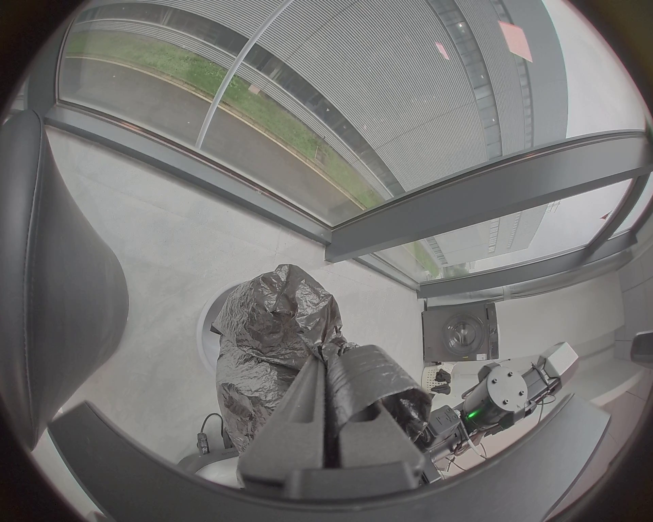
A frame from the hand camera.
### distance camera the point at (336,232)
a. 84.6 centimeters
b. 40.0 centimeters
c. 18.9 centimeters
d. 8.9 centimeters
a

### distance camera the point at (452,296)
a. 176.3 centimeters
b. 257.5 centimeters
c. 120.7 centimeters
a

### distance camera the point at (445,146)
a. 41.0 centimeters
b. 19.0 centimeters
a

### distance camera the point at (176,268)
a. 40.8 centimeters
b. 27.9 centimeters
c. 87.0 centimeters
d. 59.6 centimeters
a

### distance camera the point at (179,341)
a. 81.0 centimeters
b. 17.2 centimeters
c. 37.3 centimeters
c

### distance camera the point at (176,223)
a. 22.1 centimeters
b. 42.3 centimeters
b

